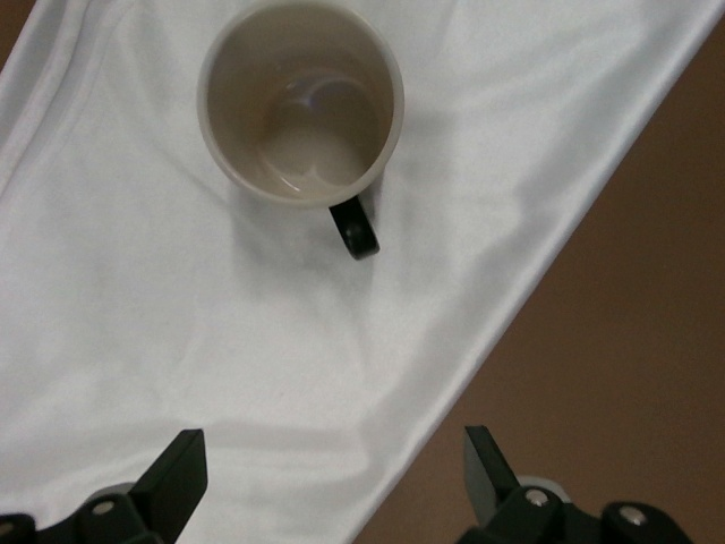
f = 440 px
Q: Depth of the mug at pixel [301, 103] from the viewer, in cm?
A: In this image, the depth of the mug at pixel [301, 103] is roughly 28.0 centimeters.
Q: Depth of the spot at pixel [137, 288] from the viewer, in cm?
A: In this image, the depth of the spot at pixel [137, 288] is roughly 29.6 centimeters.
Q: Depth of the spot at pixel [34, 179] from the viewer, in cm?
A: In this image, the depth of the spot at pixel [34, 179] is roughly 28.7 centimeters.
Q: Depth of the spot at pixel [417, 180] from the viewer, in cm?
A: In this image, the depth of the spot at pixel [417, 180] is roughly 28.5 centimeters.
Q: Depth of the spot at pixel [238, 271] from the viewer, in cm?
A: In this image, the depth of the spot at pixel [238, 271] is roughly 29.4 centimeters.
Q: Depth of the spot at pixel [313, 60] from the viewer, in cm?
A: In this image, the depth of the spot at pixel [313, 60] is roughly 26.4 centimeters.
